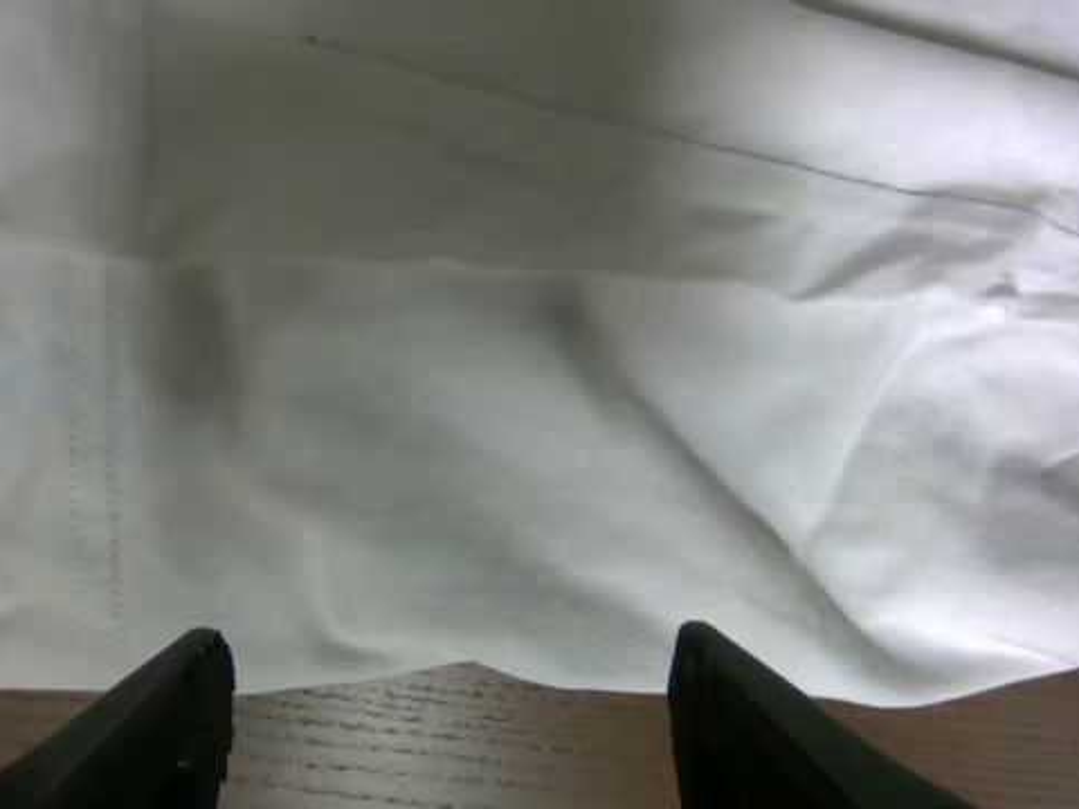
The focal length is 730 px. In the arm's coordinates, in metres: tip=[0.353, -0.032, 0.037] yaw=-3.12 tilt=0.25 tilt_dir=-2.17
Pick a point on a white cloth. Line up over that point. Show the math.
White cloth: at (536, 326)
Going straight down, the gripper lands at: (394, 518)
Gap right in the image ~ 0.026 m
Gap up in the image ~ 0.037 m
Image right, in the arm's axes = (cos(yaw), sin(yaw)) = (cos(-3.12), sin(-3.12)) = (-1.000, -0.022)
Image up, in the arm's axes = (-sin(yaw), cos(yaw)) = (0.022, -1.000)
Move = gap right * image right + gap up * image up = 0.026 * (-1.000, -0.022) + 0.037 * (0.022, -1.000) = (-0.025, -0.038) m
Goal = tip + move = (0.353, -0.032) + (-0.025, -0.038) = (0.328, -0.070) m
Length of the move = sqrt((-0.025)**2 + (-0.038)**2) = 0.045 m
Lined up to begin with (within 0.02 m)? 0.045 >= 0.02, so no
